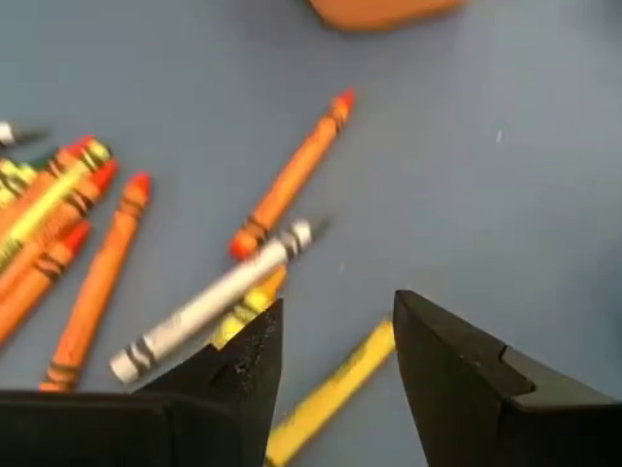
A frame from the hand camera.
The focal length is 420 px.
Find the depth of the yellow crayon near (325,389). Use centimeters.
12.6 centimetres.
distance from camera to the spot at (434,100)? Use centimeters.
19.1 centimetres.
Tell which is farther away: the spot at (192,31) or the spot at (404,240).
The spot at (192,31).
What distance is the spot at (482,427) from the camera at? Use centimeters.
6.5 centimetres.
Answer this for the image: the spot at (414,365) closer to the camera than the spot at (353,262)? True or false?
True.
